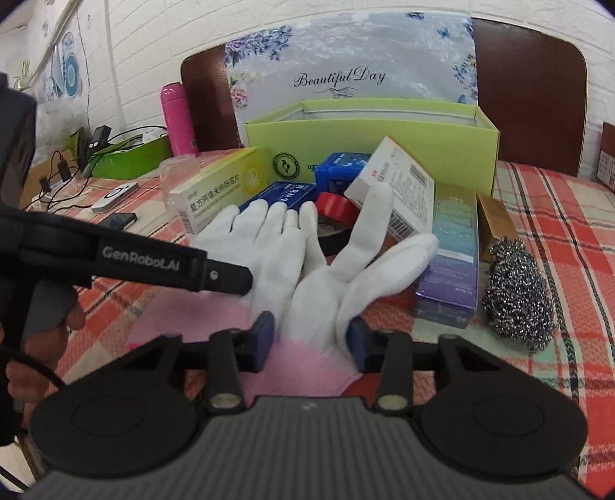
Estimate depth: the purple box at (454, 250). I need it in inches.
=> about 7.0 inches
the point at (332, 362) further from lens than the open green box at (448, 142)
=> no
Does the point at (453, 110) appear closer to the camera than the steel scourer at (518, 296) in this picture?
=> no
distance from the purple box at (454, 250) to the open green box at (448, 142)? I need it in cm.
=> about 11.9 centimetres
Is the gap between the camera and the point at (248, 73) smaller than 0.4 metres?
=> no
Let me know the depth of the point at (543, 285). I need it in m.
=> about 0.127 metres
